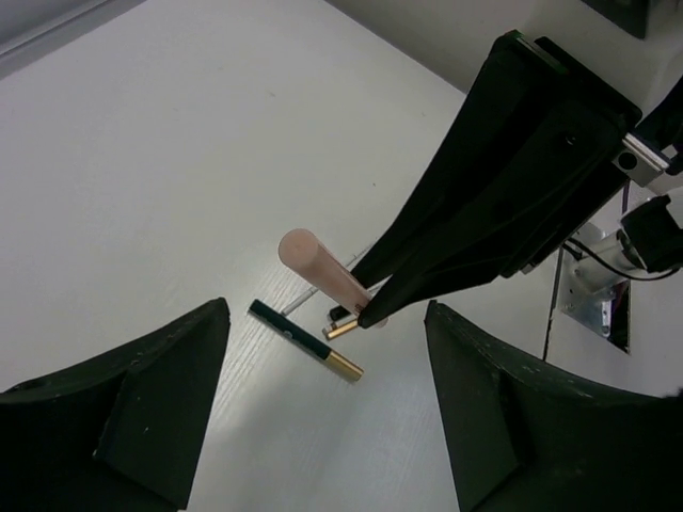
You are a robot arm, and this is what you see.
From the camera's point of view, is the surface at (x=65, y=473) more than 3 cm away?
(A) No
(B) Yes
(B) Yes
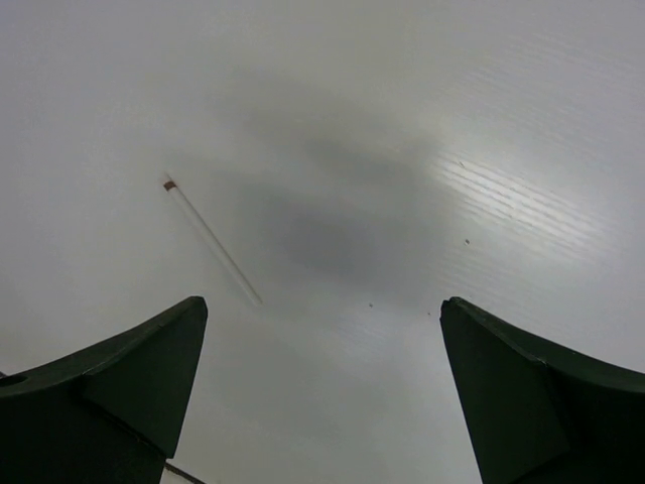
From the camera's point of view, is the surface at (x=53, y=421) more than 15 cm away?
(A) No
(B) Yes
(A) No
